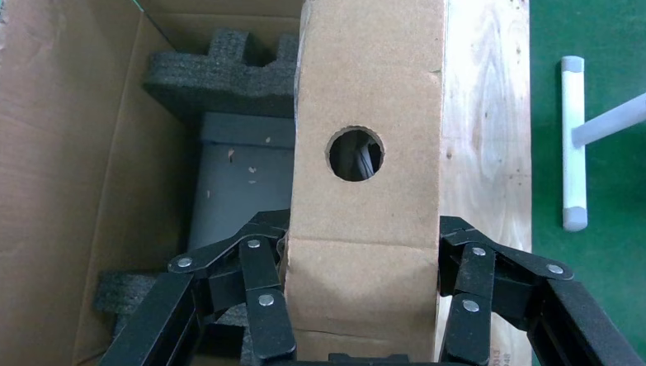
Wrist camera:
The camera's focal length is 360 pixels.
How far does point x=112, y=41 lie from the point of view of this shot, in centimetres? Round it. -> Approx. 37 cm.
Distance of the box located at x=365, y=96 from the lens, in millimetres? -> Approx. 122 mm.
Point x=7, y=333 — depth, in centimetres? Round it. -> Approx. 29 cm.
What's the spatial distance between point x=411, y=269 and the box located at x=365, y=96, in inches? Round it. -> Approx. 2 in.
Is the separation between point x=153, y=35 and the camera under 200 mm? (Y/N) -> N.
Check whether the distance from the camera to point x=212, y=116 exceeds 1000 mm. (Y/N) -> N.
